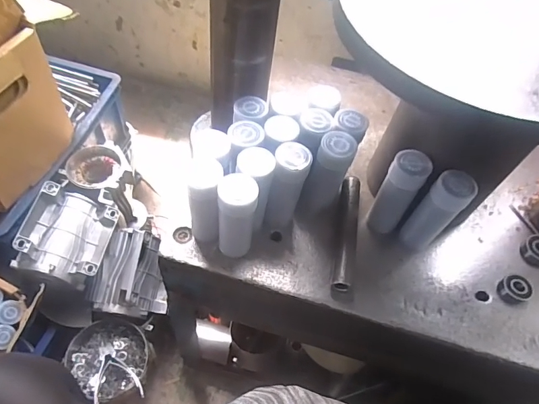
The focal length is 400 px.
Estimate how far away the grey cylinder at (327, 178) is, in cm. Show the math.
Endpoints: (343, 131), (312, 216)
Actual size ≈ 9.6 cm
Size in pixels = √((343 − 312)² + (216 − 131)²) = 90 px
Depth = focal length × actual size ÷ size in pixels = 400 × 9.6 ÷ 90 = 42.7 cm
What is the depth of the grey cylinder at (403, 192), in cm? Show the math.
Endpoints: (420, 151), (375, 233)
Actual size ≈ 9.6 cm
Size in pixels = √((420 − 375)² + (233 − 151)²) = 94 px
Depth = focal length × actual size ÷ size in pixels = 400 × 9.6 ÷ 94 = 40.9 cm
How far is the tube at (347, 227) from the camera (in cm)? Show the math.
Endpoints: (350, 175), (342, 293)
Actual size ≈ 13.0 cm
Size in pixels = √((350 − 342)² + (293 − 175)²) = 118 px
Depth = focal length × actual size ÷ size in pixels = 400 × 13.0 ÷ 118 = 44.1 cm
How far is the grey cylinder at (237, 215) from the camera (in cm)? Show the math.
Endpoints: (237, 173), (237, 258)
Actual size ≈ 8.3 cm
Size in pixels = 258 − 173 = 85 px
Depth = focal length × actual size ÷ size in pixels = 400 × 8.3 ÷ 85 = 39.1 cm
